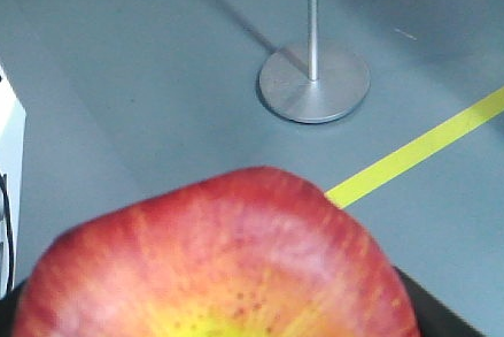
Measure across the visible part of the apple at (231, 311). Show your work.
Physical span ≈ 6.2 cm
Edges: (16, 311), (413, 311)
Apparent span = 413 - 16 = 397 px
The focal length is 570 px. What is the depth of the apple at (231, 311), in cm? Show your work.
Depth = focal length * physical span / apparent span = 570 * 6.2 / 397 = 8.9 cm
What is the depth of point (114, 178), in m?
1.379
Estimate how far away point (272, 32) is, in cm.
161.6
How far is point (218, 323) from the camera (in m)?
0.086
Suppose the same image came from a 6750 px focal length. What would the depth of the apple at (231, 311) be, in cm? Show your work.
Depth = focal length * physical span / apparent span = 6750 * 6.2 / 397 = 105.4 cm
